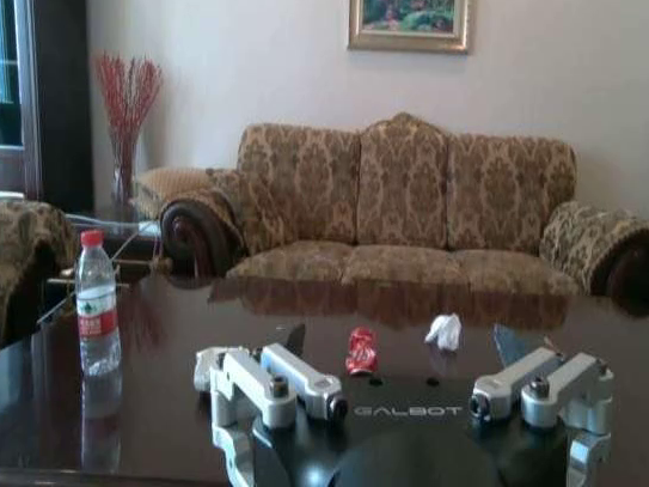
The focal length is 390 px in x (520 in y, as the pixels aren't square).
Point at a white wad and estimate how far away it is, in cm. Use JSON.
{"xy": [444, 330], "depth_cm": 92.0}
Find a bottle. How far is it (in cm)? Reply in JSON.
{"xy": [97, 300], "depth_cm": 73.3}
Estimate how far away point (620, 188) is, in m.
2.59
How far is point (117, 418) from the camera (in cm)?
63.0
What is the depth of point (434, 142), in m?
2.35
